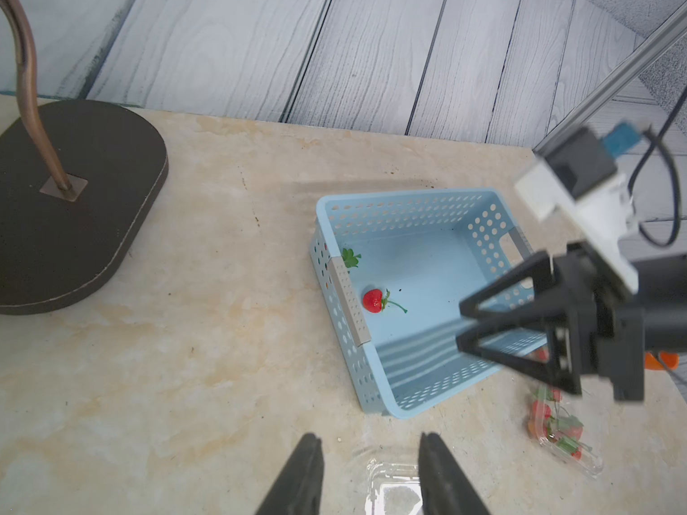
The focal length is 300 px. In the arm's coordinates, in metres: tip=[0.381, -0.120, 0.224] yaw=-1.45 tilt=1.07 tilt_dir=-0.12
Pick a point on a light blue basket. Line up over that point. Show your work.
Light blue basket: pixel (425, 238)
Where the gripper would land: (259, 452)
Offset right in the image ≈ 0.195 m
Offset up in the image ≈ 0.258 m
Image right, in the arm's axes = (cos(yaw), sin(yaw)) = (cos(-1.45), sin(-1.45)) = (0.121, -0.993)
Image up, in the arm's axes = (-sin(yaw), cos(yaw)) = (0.993, 0.121)
Move = offset right × image right + offset up × image up = 0.195 × (0.121, -0.993) + 0.258 × (0.993, 0.121) = (0.280, -0.162) m
Goal = tip + move = (0.381, -0.120) + (0.280, -0.162) = (0.661, -0.282) m
Length of the move = √(0.280² + (-0.162)²) = 0.323 m
Lined up already (within 0.02 m)? 0.323 ≥ 0.02, so no
